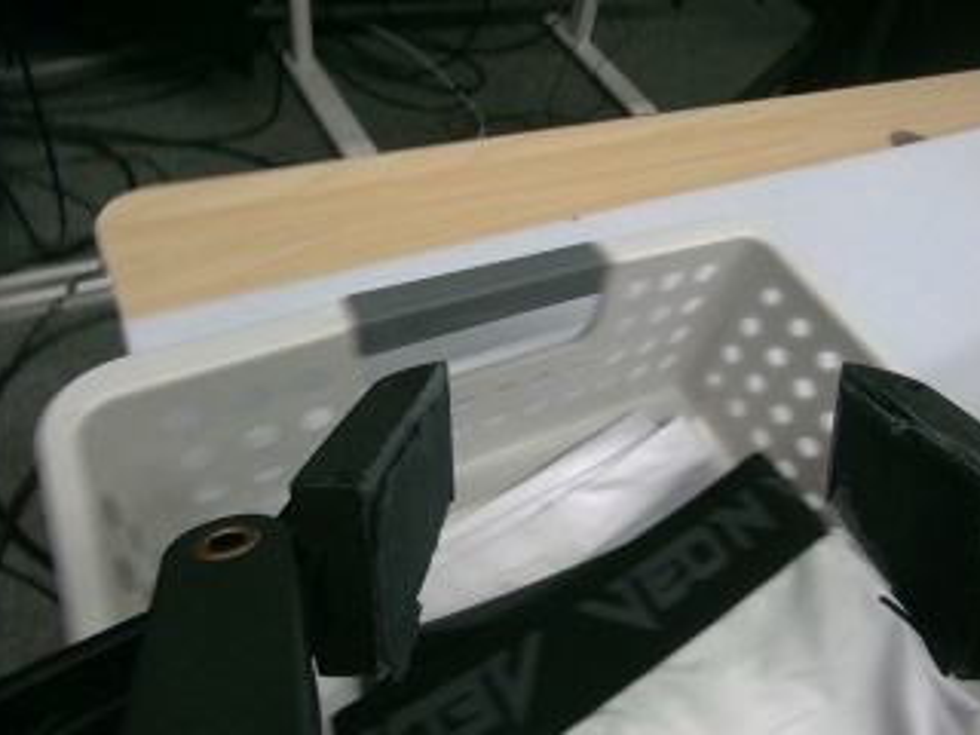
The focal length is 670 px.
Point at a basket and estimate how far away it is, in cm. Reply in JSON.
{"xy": [669, 326], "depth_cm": 24.4}
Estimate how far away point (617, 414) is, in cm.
26.4
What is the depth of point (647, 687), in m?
0.199
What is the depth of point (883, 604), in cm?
21.3
